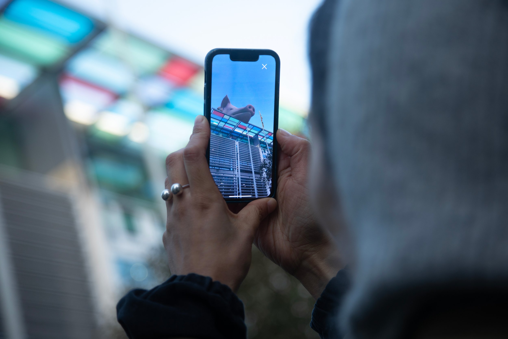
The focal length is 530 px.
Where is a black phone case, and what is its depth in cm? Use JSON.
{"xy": [208, 108], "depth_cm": 49.7}
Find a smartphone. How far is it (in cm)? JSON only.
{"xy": [242, 121], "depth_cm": 50.4}
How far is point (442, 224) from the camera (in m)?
0.251
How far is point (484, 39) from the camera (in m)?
0.259
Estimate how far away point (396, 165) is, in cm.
25.9
